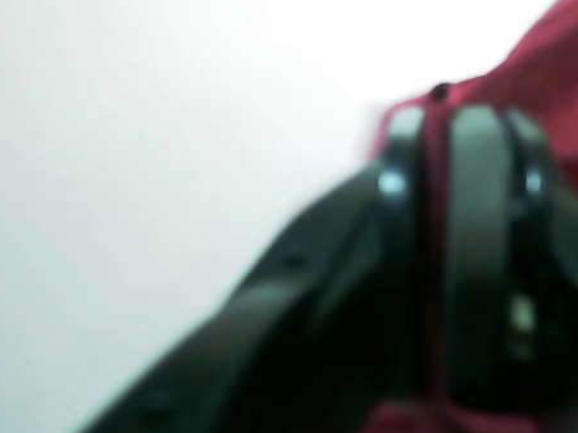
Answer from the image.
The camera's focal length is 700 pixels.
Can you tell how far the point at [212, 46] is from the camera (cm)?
23.8
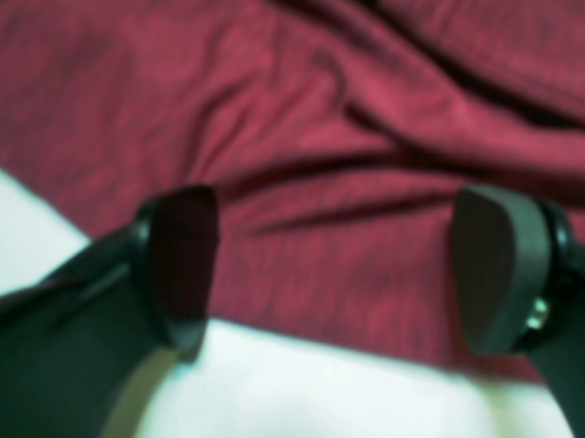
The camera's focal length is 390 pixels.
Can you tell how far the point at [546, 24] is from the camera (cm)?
12.4
